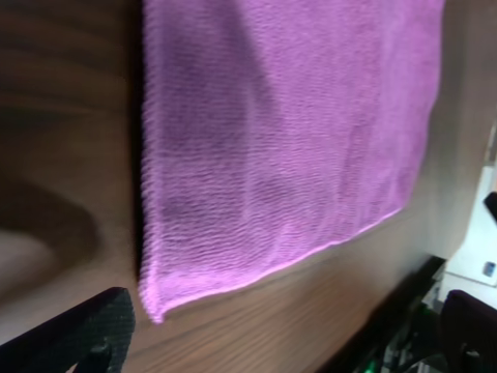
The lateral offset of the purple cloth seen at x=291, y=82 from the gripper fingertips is 0.5 cm right.
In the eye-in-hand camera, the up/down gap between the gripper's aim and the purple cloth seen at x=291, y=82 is 4.7 cm up.
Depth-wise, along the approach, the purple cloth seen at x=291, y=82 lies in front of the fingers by 9.2 cm.
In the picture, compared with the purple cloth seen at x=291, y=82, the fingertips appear lower.
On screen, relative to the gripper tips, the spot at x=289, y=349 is lower.
